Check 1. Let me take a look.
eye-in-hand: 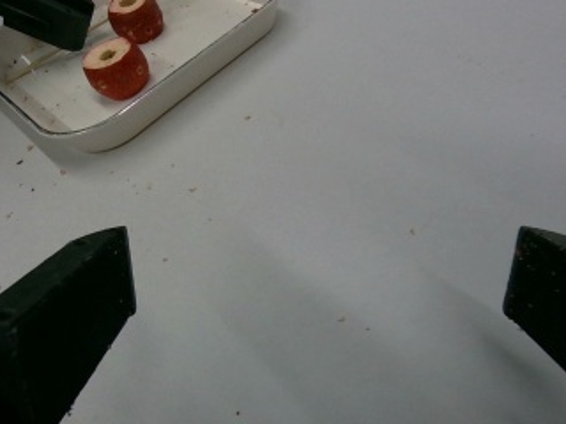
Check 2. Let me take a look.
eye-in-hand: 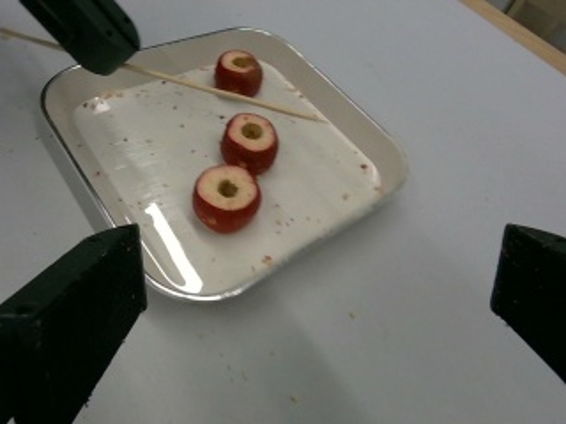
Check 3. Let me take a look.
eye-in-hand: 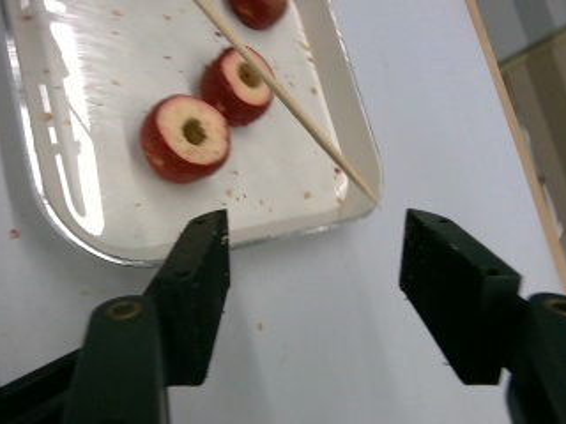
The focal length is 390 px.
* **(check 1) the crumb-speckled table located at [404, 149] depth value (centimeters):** 14.8
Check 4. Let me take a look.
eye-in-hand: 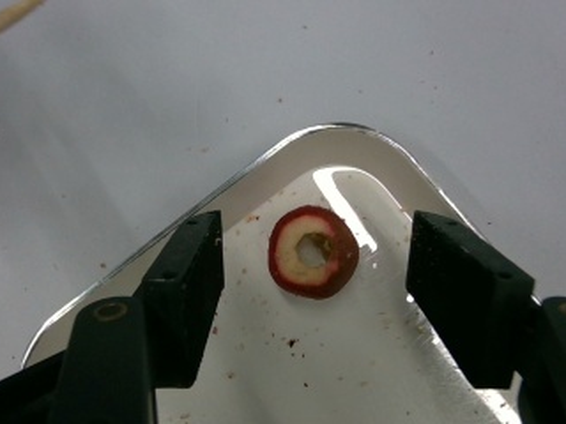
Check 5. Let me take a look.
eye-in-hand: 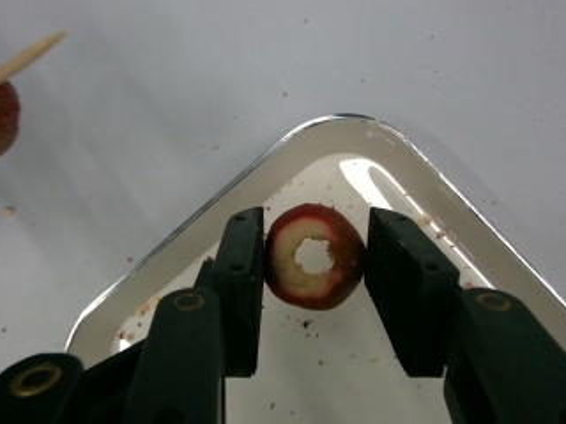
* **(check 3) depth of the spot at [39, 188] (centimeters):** 10.2
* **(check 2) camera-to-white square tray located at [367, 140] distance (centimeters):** 22.3
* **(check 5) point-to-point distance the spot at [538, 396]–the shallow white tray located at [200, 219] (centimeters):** 10.8
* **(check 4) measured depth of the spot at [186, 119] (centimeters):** 15.1
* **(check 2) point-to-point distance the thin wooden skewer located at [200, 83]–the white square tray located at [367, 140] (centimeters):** 10.6
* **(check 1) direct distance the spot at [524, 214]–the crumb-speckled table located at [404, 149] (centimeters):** 4.7
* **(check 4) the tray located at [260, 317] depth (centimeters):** 13.1
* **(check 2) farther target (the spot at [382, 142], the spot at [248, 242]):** spot at [382, 142]
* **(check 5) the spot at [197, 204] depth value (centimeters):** 15.5
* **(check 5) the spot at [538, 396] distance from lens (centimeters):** 4.7
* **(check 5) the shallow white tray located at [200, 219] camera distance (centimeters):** 13.5
